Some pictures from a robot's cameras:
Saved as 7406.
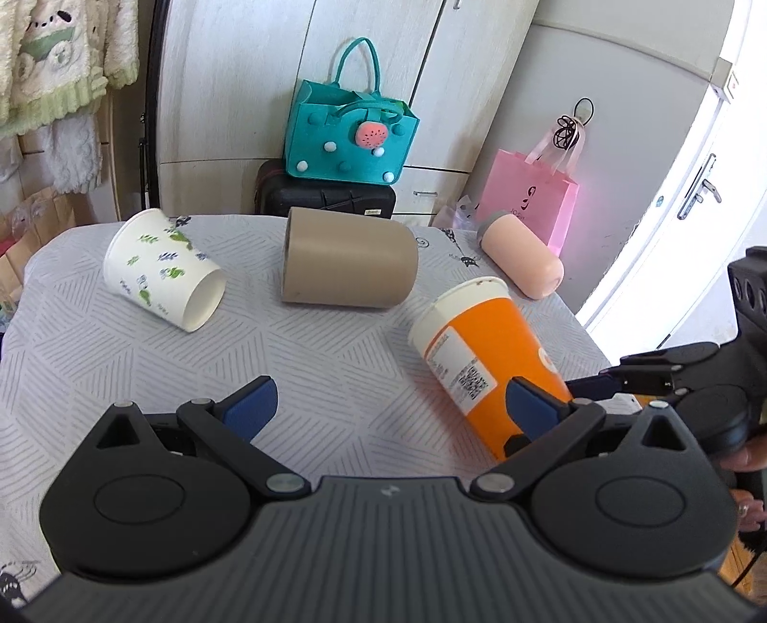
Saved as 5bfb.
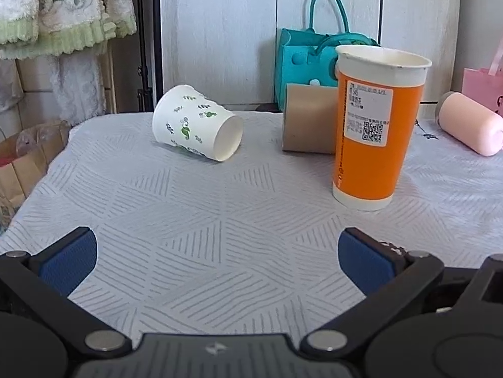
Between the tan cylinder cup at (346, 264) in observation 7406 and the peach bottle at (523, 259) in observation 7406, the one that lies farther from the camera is the peach bottle.
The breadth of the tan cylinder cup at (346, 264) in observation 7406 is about 7.7 centimeters.
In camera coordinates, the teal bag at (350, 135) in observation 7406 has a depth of 75.9 centimeters.
